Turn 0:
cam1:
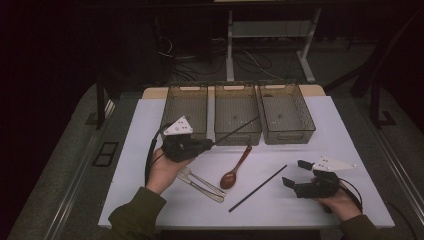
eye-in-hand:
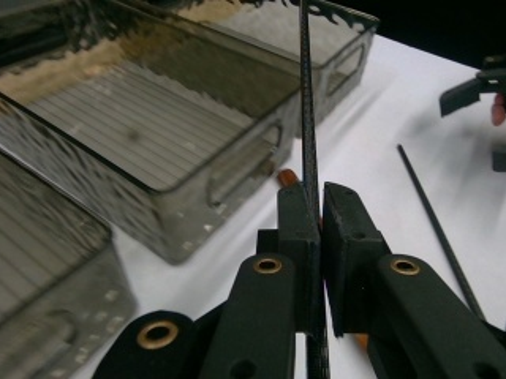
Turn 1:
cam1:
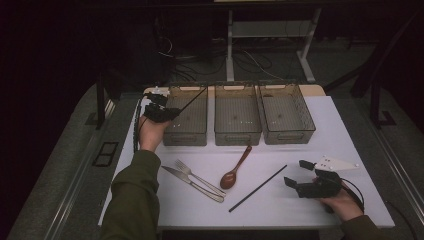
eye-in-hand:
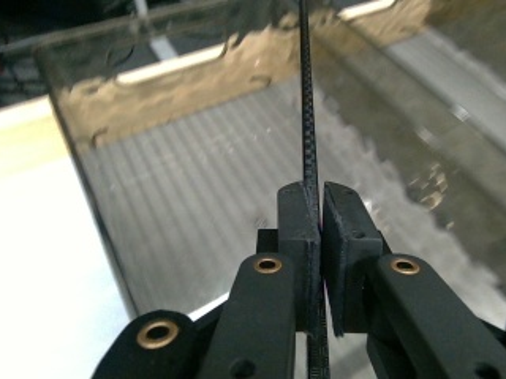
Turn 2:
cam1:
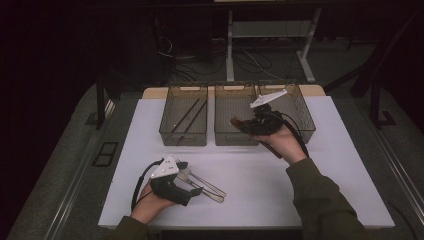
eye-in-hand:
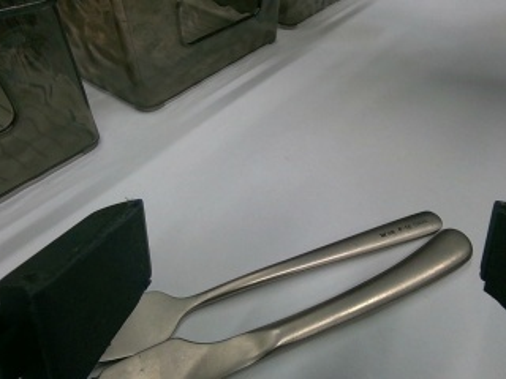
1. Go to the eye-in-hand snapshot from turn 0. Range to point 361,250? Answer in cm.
Approximately 7 centimeters.
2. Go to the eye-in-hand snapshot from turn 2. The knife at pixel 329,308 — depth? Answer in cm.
13 centimeters, roughly.
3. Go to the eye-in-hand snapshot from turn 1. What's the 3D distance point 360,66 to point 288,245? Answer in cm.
Just about 19 centimeters.
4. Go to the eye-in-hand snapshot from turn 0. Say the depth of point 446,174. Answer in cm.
31 centimeters, roughly.
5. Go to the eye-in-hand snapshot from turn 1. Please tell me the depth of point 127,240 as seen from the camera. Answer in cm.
It's 22 centimeters away.
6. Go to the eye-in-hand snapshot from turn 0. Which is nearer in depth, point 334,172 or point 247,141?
It looks like point 247,141 is nearer.
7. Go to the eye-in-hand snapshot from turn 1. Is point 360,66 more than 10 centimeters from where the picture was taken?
yep
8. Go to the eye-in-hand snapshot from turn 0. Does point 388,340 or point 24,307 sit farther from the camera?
I'd go with point 24,307.
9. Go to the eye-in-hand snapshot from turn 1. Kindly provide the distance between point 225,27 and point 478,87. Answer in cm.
approx 23 centimeters
